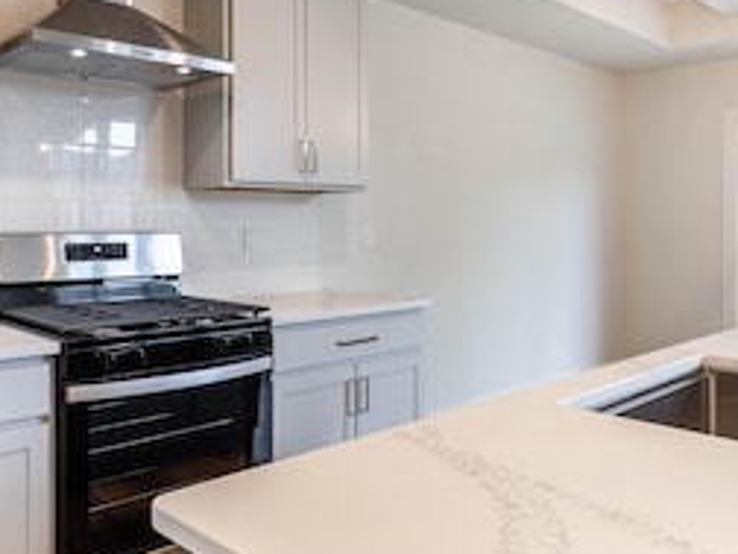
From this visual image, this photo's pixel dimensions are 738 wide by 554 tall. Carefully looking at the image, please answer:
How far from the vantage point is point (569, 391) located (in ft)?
5.13

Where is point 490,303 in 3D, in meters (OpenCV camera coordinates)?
(0.68, 0.12, 4.54)

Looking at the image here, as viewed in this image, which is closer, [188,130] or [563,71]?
[188,130]

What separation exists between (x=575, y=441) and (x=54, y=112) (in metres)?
2.06

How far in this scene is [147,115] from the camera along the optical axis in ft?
8.96

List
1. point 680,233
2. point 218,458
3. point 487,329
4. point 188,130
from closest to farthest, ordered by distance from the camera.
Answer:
point 218,458 < point 188,130 < point 487,329 < point 680,233

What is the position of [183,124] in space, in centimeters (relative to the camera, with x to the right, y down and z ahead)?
(-78, -63, 285)

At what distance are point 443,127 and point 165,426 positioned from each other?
255 cm

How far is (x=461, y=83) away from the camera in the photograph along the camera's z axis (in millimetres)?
4223

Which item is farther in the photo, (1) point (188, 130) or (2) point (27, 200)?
(1) point (188, 130)

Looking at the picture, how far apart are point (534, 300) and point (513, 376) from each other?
0.52 metres

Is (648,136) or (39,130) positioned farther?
(648,136)

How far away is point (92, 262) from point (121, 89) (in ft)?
2.19

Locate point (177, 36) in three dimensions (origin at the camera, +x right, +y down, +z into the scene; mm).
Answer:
(-684, -848, 2417)

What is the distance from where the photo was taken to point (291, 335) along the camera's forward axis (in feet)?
8.60

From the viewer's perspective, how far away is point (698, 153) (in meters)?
5.36

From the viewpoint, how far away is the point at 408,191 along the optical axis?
3.94m

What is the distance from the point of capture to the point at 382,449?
46.0 inches

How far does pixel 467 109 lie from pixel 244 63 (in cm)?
191

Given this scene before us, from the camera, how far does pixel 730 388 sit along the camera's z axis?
6.61 ft

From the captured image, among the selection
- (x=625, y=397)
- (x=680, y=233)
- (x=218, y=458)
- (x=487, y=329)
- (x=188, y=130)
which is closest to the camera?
(x=625, y=397)

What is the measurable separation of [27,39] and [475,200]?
289cm

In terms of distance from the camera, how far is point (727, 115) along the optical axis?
204 inches
